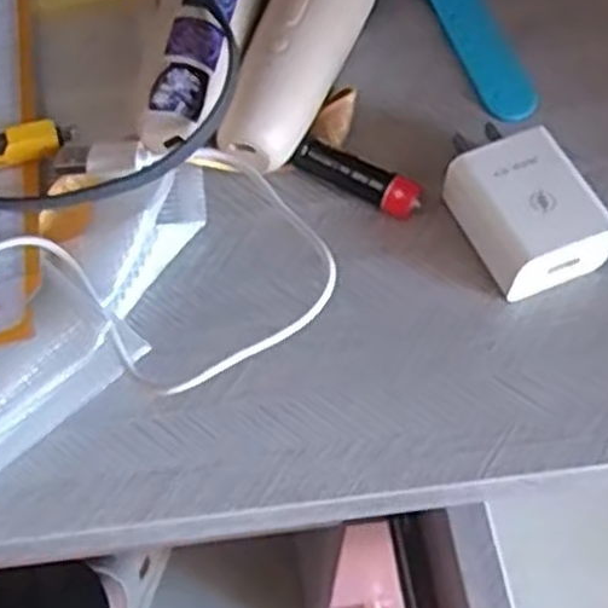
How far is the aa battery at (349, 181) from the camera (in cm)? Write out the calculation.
Edge pixels: (295, 151), (419, 206)
Actual size ≈ 4.9 cm
Apparent size = √((419 − 295)² + (206 − 151)²) = 136 px
Focal length ≈ 880 px
Distance from the camera = focal length × actual size ÷ apparent size = 880 × 4.9 ÷ 136 = 31.7 cm
